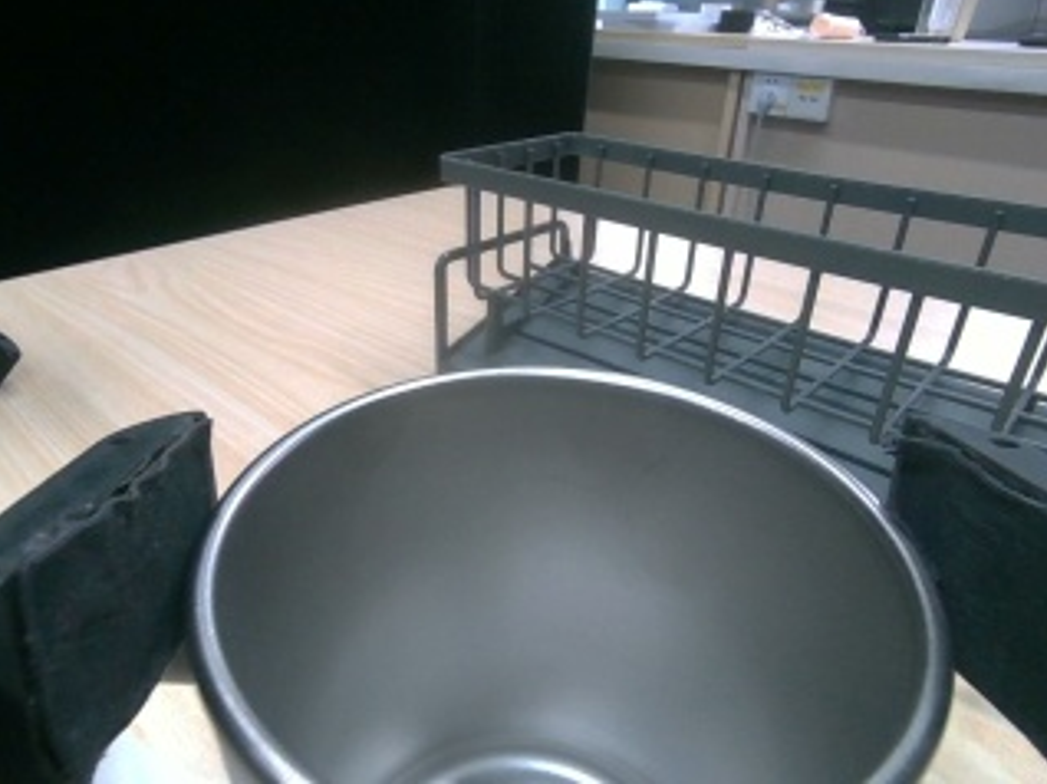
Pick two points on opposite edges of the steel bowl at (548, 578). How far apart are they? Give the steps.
Physical size: about 7.7 cm
Opposite edges: (199, 576), (923, 576)
Apparent size = 923 - 199 = 724 px
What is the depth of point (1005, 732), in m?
0.18
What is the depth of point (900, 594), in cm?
7.8
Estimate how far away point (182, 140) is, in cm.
103.9
